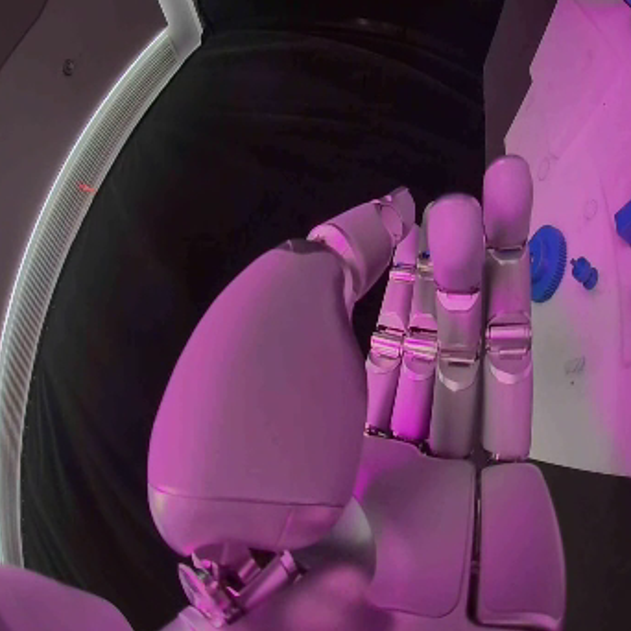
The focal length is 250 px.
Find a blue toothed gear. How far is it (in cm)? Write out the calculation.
Location: (548, 251)
Opposite edges: (547, 226), (547, 297)
Size in the image = 297 - 226 = 71 px
Real size ~ 5.0 cm
Depth = focal length * real size / size in the image = 250 * 5.0 / 71 = 17.6 cm
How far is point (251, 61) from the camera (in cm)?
95.0
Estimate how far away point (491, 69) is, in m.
0.380
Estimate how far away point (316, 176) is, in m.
0.763
